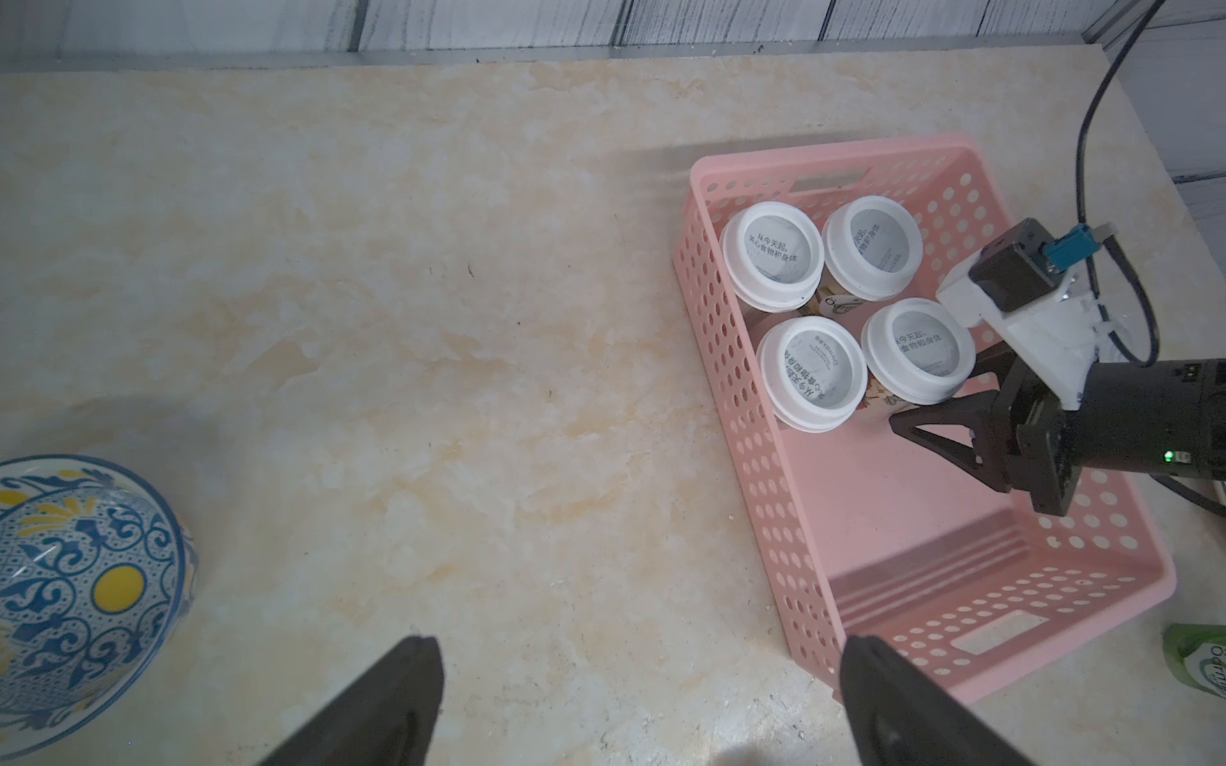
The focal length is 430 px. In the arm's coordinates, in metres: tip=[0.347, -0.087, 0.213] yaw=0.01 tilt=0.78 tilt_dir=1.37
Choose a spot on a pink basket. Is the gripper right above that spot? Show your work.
Pink basket: pixel (921, 560)
Where the gripper would land: (565, 571)
Gap right in the picture: about 0.272 m
Gap up in the picture: about 0.002 m
Picture right, in the arm's axes = (cos(yaw), sin(yaw)) = (cos(0.01), sin(0.01)) = (1.000, 0.010)
Picture up, in the arm's axes = (-sin(yaw), cos(yaw)) = (-0.010, 1.000)
Move = gap right * picture right + gap up * picture up = 0.272 * (1.000, 0.010) + 0.002 * (-0.010, 1.000) = (0.272, 0.005) m
New position = tip + move = (0.347, -0.087) + (0.272, 0.005) = (0.619, -0.082) m
Length of the move = sqrt(0.272^2 + 0.005^2) = 0.272 m
Lined up (within 0.02 m)? 0.272 >= 0.02, so no
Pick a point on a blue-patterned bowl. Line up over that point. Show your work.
Blue-patterned bowl: pixel (121, 540)
Where the gripper would land: (565, 571)
Gap right in the picture: about -0.243 m
Gap up in the picture: about 0.020 m
Picture right, in the arm's axes = (cos(yaw), sin(yaw)) = (cos(0.01), sin(0.01)) = (1.000, 0.010)
Picture up, in the arm's axes = (-sin(yaw), cos(yaw)) = (-0.010, 1.000)
Move = gap right * picture right + gap up * picture up = -0.243 * (1.000, 0.010) + 0.020 * (-0.010, 1.000) = (-0.243, 0.018) m
New position = tip + move = (0.347, -0.087) + (-0.243, 0.018) = (0.104, -0.069) m
Length of the move = sqrt((-0.243)^2 + 0.018^2) = 0.244 m
Lined up before the move (within 0.02 m)? 0.244 >= 0.02, so no
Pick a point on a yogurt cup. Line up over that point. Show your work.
Yogurt cup: pixel (811, 357)
Where the gripper would land: (565, 571)
Gap right in the picture: about 0.148 m
Gap up in the picture: about 0.123 m
Picture right, in the arm's axes = (cos(yaw), sin(yaw)) = (cos(0.01), sin(0.01)) = (1.000, 0.010)
Picture up, in the arm's axes = (-sin(yaw), cos(yaw)) = (-0.010, 1.000)
Move = gap right * picture right + gap up * picture up = 0.148 * (1.000, 0.010) + 0.123 * (-0.010, 1.000) = (0.147, 0.124) m
New position = tip + move = (0.347, -0.087) + (0.147, 0.124) = (0.494, 0.037) m
Length of the move = sqrt(0.147^2 + 0.124^2) = 0.192 m
Lined up before the move (within 0.02 m)? 0.192 >= 0.02, so no
